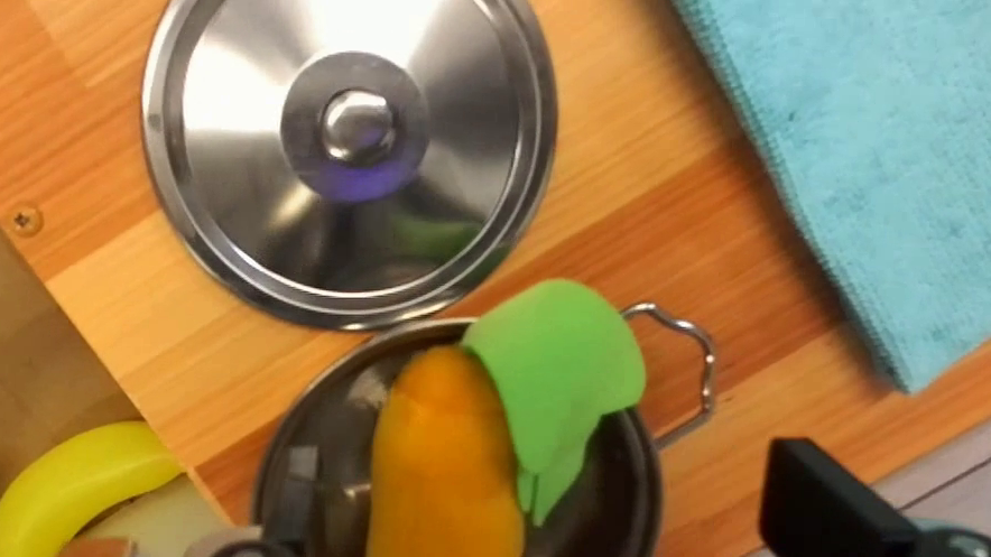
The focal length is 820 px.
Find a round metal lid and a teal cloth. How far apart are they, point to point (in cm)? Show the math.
Round metal lid: at (351, 114), depth ≈ 19.6 cm
Teal cloth: at (929, 89), depth ≈ 19.6 cm
Gap across the image ≈ 13.8 cm
Depth gap = 19.6 - 19.6 = 0.0 cm
Total distance = √(gap across the image² + depth gap²) = √(13.8² + 0.0²) = 13.8 cm
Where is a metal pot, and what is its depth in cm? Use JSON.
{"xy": [591, 546], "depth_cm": 20.4}
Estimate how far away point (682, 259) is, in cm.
21.4
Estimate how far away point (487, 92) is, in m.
0.20
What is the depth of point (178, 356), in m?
0.21
